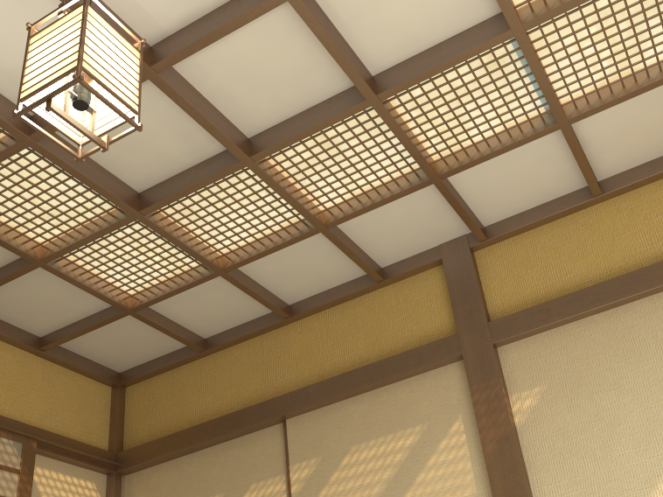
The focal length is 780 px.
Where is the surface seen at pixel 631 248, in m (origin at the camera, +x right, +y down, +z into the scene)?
(1.68, 0.00, 4.28)

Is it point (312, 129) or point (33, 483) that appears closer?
point (312, 129)

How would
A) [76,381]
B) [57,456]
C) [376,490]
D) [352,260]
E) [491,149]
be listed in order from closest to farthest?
1. [491,149]
2. [376,490]
3. [352,260]
4. [57,456]
5. [76,381]

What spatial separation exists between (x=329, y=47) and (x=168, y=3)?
687 mm

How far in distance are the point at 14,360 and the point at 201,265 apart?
149cm

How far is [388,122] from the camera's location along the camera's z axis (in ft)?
12.4

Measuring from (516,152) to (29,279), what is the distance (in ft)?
9.71

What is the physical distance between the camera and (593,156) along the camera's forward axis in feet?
14.1

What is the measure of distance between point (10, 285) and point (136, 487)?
1672 millimetres

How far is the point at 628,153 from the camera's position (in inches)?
170

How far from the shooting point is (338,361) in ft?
16.3

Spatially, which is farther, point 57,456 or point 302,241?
point 57,456

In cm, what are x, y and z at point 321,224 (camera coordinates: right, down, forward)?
(-6, -14, 442)

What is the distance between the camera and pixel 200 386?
5.48 metres

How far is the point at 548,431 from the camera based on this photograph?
4048 millimetres

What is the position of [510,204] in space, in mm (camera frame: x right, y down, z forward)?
(1067, -263, 4597)

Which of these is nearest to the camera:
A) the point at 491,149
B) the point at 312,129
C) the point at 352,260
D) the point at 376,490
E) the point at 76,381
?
the point at 312,129

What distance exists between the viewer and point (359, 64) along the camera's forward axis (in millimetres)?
3566

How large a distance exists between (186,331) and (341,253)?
1324 mm

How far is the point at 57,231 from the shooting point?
4383mm

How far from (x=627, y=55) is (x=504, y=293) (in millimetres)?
1542

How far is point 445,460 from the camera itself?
14.0 ft

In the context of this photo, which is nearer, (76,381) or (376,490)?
(376,490)
